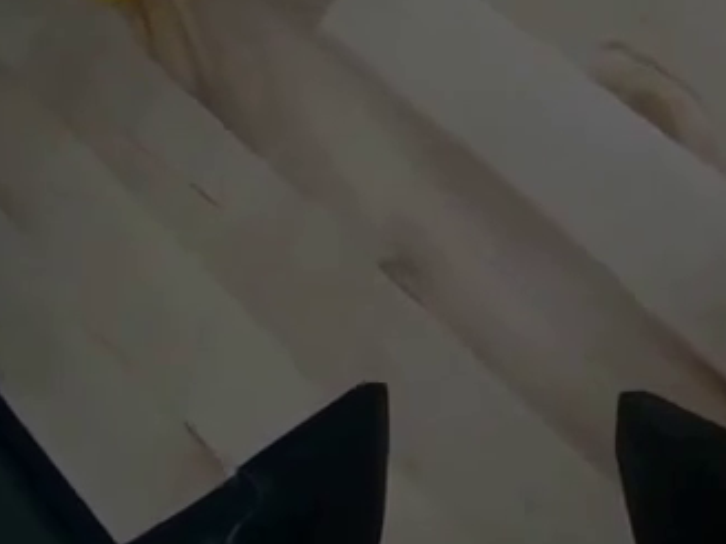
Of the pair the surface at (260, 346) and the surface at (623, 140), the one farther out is the surface at (260, 346).
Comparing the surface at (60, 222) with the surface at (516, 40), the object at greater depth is the surface at (60, 222).
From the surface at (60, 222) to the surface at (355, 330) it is 5.6 inches.
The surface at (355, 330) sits 10.0 inches from the camera.
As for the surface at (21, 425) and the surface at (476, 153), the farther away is the surface at (21, 425).
